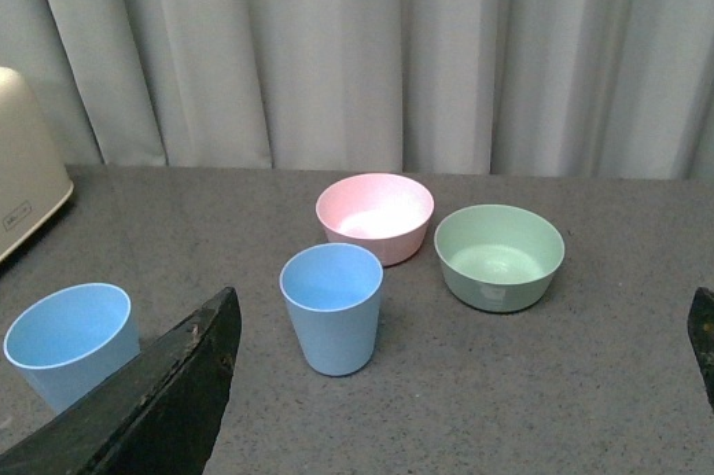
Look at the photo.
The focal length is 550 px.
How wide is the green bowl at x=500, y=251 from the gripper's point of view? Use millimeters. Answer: About 113 millimeters, judging by the image.
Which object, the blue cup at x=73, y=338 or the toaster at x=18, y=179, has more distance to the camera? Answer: the toaster
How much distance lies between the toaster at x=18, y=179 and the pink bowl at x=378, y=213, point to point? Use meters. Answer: Around 0.370 meters.
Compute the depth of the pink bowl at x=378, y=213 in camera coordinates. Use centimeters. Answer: Estimated at 60.9 centimeters.
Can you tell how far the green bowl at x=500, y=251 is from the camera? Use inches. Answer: I'd estimate 21.7 inches.
